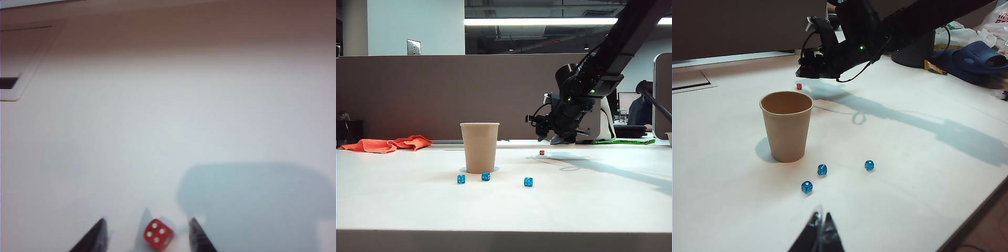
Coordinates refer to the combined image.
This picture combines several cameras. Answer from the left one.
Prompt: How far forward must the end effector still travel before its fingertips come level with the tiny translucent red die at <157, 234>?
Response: 15 millimetres

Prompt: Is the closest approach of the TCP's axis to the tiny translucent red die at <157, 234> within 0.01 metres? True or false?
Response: false

